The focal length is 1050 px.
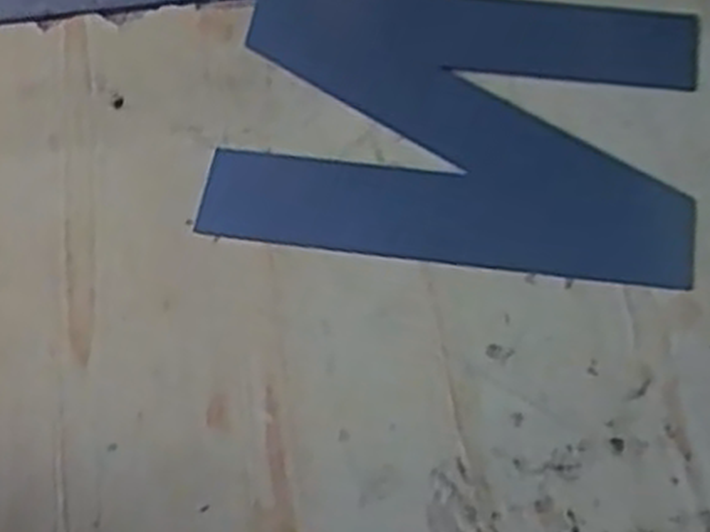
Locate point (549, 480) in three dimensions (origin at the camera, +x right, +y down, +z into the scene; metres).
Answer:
(0.086, 0.095, 0.465)

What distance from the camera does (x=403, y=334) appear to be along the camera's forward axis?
1.680ft

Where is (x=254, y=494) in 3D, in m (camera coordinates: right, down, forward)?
(-0.046, 0.103, 0.472)

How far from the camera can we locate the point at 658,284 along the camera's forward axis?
1.708 feet

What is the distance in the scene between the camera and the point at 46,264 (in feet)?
1.779

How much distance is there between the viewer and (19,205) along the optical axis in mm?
556

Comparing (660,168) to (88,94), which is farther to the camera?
(88,94)

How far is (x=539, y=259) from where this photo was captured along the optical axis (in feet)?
1.719

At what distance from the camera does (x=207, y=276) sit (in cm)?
53.8

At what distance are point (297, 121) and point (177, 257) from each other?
0.343 ft

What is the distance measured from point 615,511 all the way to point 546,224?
15.0 cm

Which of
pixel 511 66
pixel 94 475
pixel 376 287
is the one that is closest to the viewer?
pixel 94 475

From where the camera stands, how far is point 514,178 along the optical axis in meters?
0.555

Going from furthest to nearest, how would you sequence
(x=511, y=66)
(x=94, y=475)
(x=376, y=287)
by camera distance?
1. (x=511, y=66)
2. (x=376, y=287)
3. (x=94, y=475)

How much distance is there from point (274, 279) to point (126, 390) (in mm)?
93

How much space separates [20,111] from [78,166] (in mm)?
55

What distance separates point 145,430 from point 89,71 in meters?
0.231

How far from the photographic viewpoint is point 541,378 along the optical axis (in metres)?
0.495

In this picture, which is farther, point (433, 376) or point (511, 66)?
point (511, 66)

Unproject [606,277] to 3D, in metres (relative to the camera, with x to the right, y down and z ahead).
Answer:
(0.124, 0.006, 0.522)

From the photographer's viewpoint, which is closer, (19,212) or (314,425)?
(314,425)

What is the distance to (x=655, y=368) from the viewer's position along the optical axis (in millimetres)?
493

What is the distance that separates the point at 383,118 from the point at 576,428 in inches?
8.10
